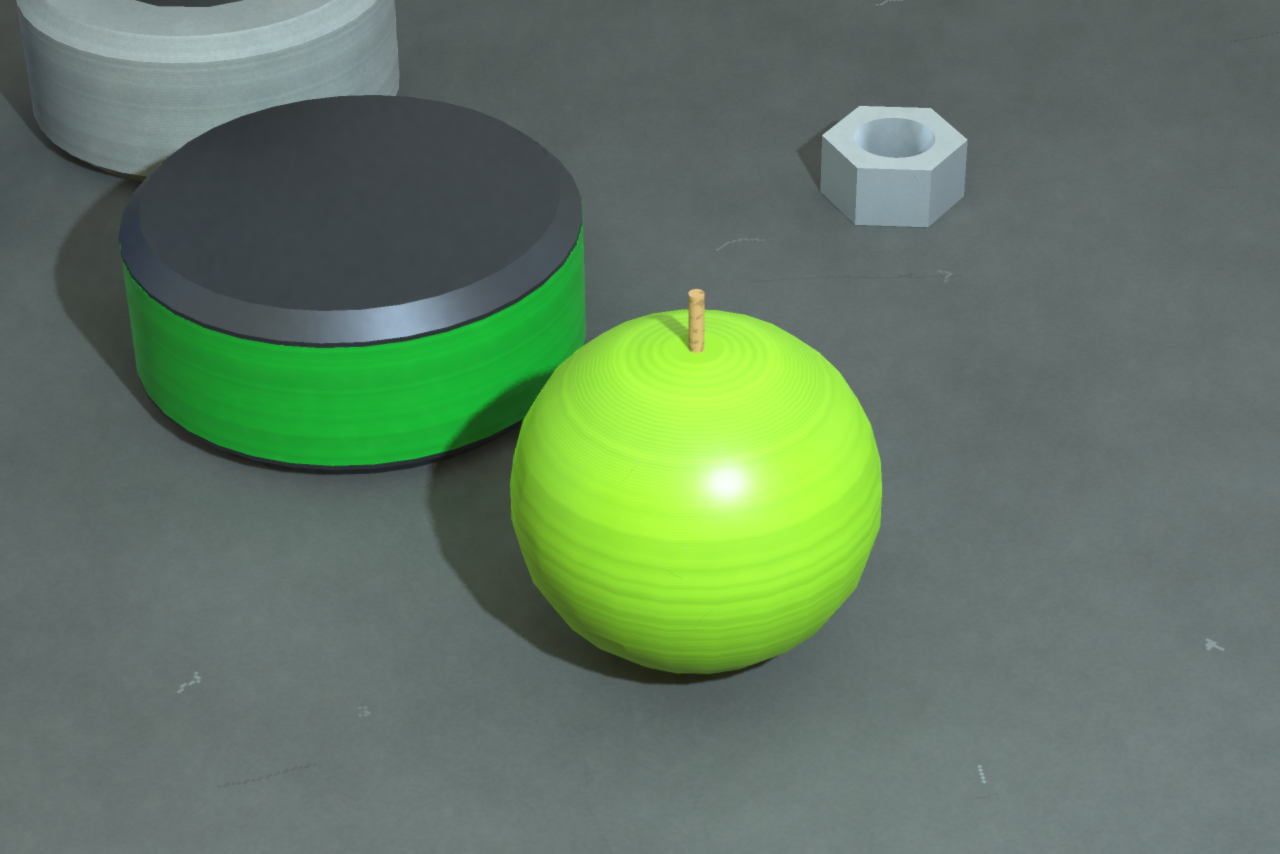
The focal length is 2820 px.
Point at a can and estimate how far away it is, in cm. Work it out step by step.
Position in the image: (354, 282)
Edges: (127, 294), (584, 275)
Apparent size = sqrt((584 - 127)**2 + (294 - 275)**2) = 457 px
True size ~ 8.2 cm
Depth = focal length * true size / apparent size = 2820 * 8.2 / 457 = 50.6 cm
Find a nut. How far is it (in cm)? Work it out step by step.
Position in the image: (893, 166)
Edges: (821, 164), (965, 169)
Apparent size = sqrt((965 - 821)**2 + (169 - 164)**2) = 144 px
True size ~ 2.9 cm
Depth = focal length * true size / apparent size = 2820 * 2.9 / 144 = 56.8 cm
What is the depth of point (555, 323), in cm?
51.0
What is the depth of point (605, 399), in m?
0.434
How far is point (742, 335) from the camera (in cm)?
44.3
